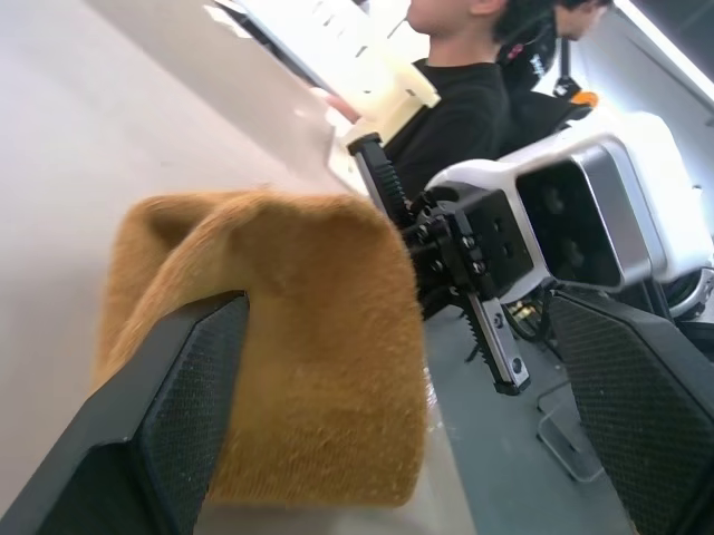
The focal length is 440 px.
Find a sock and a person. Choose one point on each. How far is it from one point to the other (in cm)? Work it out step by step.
Sock: pixel (301, 379), depth: about 11.2 cm
Person: pixel (469, 100), depth: about 86.1 cm
Difference in the image plane: about 43.0 cm
Depth difference = 86.1 - 11.2 = 74.9 cm
Straight-line distance = sqrt(difference in the image plane^2 + depth difference^2) = sqrt(43.0^2 + 74.9^2) = 86.4 cm
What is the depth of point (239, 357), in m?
0.093
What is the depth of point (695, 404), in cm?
6.0
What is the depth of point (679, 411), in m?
0.061
